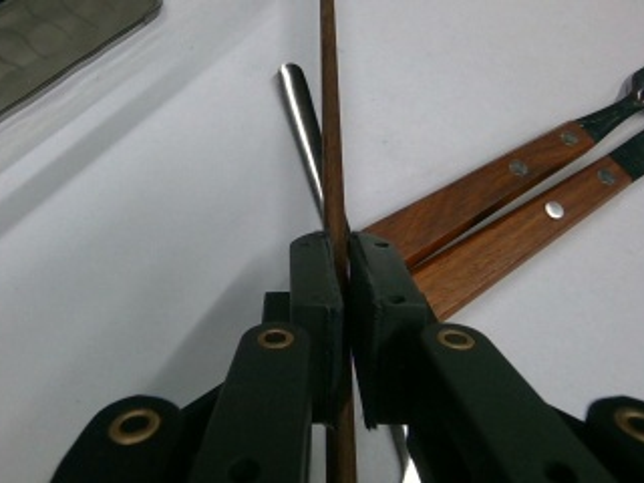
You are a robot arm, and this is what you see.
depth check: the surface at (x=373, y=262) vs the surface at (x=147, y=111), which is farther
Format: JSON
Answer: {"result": "surface at (x=147, y=111)"}
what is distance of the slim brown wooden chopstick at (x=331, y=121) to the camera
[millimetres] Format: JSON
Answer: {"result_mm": 134}
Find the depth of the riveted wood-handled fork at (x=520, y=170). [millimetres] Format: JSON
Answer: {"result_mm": 145}
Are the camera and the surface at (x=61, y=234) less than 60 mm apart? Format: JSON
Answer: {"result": false}
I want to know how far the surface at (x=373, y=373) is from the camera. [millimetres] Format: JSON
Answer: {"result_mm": 75}
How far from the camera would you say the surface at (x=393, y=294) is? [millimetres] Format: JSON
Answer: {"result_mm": 76}
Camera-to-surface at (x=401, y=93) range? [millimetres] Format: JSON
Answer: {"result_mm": 166}
